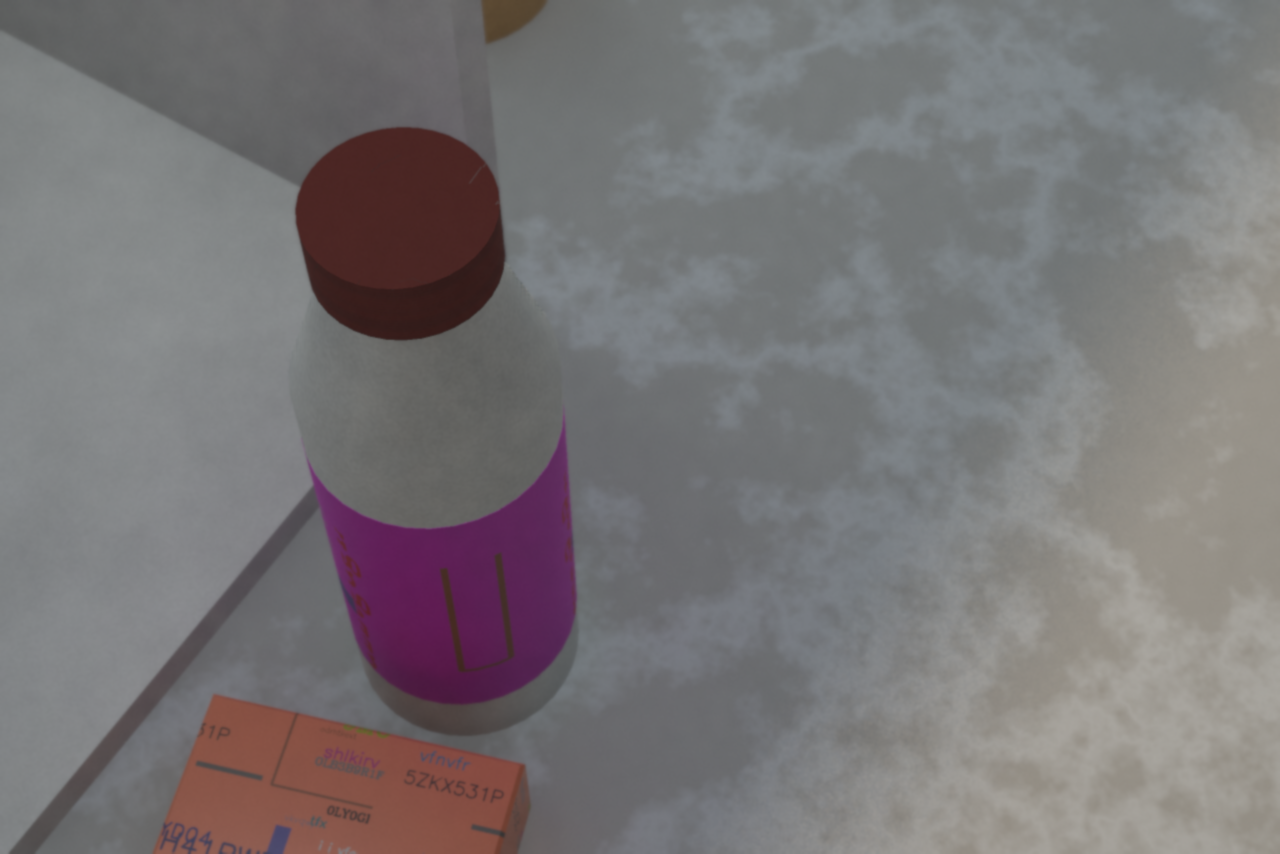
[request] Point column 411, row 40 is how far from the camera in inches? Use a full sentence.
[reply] From the lens, point column 411, row 40 is about 16.0 inches away.
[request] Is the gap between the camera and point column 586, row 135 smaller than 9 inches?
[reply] No
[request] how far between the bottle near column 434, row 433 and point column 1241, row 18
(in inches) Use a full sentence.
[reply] distance from the bottle near column 434, row 433 to point column 1241, row 18 is roughly 11.0 inches
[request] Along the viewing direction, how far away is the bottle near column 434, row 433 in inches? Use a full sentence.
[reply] The range from the camera to the bottle near column 434, row 433 is 12.9 inches.
